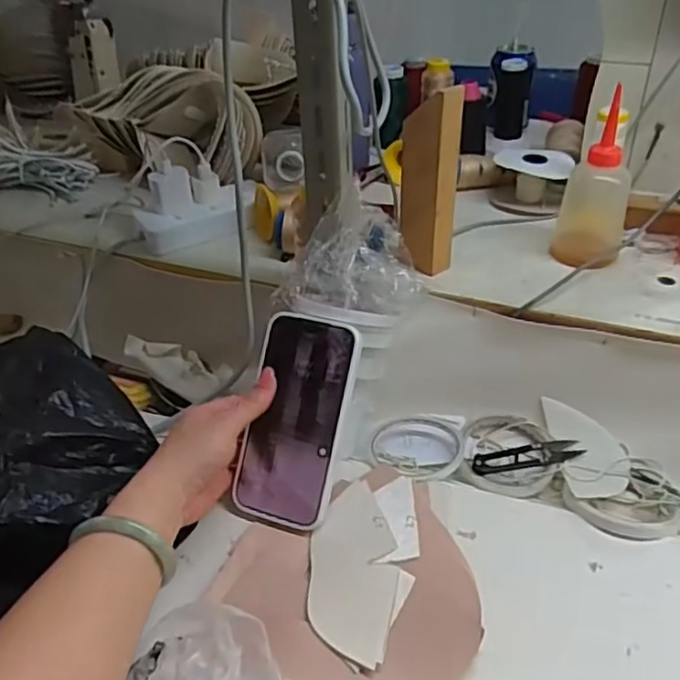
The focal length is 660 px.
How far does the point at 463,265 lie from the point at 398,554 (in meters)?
0.311

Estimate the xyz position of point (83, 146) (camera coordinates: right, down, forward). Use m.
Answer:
(-0.354, -0.267, 0.903)

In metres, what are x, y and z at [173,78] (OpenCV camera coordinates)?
(-0.228, -0.358, 0.894)

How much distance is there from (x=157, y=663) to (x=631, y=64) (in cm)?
71.6

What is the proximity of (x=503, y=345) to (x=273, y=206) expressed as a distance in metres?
0.296

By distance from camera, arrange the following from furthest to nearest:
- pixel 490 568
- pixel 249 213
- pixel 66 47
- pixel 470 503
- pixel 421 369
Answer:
pixel 66 47
pixel 249 213
pixel 421 369
pixel 470 503
pixel 490 568

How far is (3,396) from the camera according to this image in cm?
54.7

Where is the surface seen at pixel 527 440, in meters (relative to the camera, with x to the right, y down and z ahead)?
(0.178, 0.095, 0.624)

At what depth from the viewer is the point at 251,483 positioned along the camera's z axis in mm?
539

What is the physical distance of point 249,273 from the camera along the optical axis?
0.603m

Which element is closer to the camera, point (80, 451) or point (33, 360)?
point (80, 451)

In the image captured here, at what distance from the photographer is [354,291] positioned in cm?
54.1

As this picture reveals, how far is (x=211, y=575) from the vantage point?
498 mm

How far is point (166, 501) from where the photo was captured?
441 millimetres

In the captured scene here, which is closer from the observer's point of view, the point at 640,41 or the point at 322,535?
the point at 322,535

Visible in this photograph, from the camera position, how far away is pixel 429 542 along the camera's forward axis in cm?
49.5

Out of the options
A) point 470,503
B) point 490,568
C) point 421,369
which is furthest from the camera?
point 421,369

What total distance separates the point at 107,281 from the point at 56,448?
11.22 inches

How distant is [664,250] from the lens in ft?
2.238

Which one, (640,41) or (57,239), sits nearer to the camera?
(640,41)

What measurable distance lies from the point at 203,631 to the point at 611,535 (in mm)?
318

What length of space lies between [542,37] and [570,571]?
1.931 metres

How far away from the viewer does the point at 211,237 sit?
2.480ft
